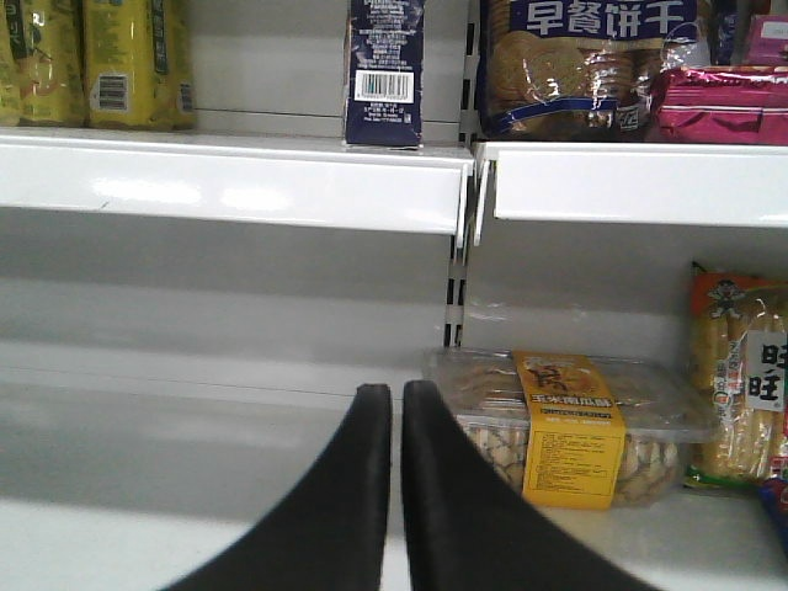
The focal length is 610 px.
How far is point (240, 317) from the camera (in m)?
0.656
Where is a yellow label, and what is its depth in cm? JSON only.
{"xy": [565, 426], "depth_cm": 47.2}
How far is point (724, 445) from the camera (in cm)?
53.5
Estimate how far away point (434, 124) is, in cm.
59.1
